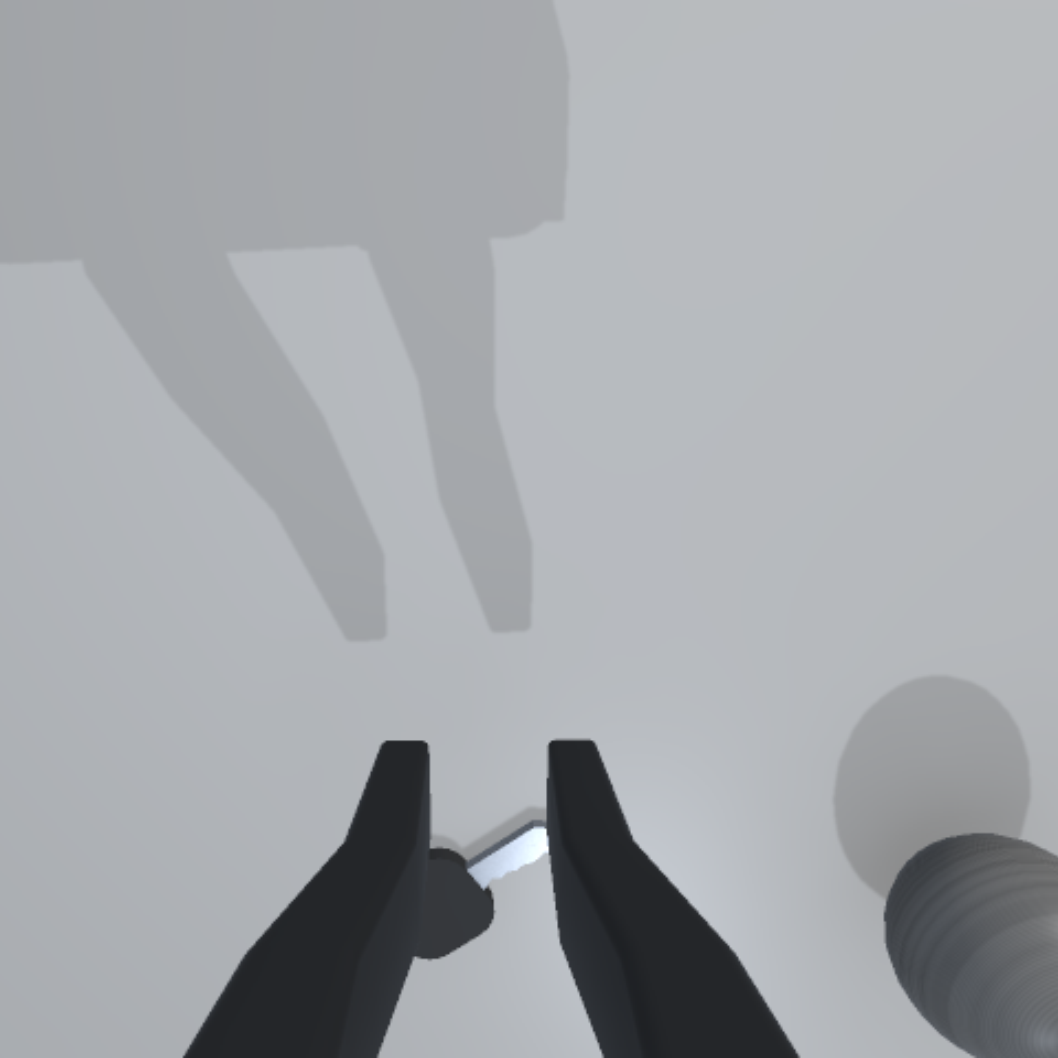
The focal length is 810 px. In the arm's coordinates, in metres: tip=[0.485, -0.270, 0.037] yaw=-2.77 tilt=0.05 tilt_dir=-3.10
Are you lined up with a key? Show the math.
Key: pixel (468, 889)
Spot straight below the gripper: (482, 711)
Offset right in the image ≈ -0.004 m
Offset up in the image ≈ -0.040 m
Image right, in the arm's axes = (cos(yaw), sin(yaw)) = (cos(-2.77), sin(-2.77)) = (-0.932, -0.363)
Image up, in the arm's axes = (-sin(yaw), cos(yaw)) = (0.363, -0.932)
Move = offset right × image right + offset up × image up = -0.004 × (-0.932, -0.363) + (-0.040) × (0.363, -0.932) = (-0.011, 0.039) m
Goal = tip + move = (0.485, -0.270) + (-0.011, 0.039) = (0.474, -0.231) m
Length of the move = √((-0.011)² + 0.039²) = 0.041 m
Lined up (within 0.02 m)? 0.041 ≥ 0.02, so no
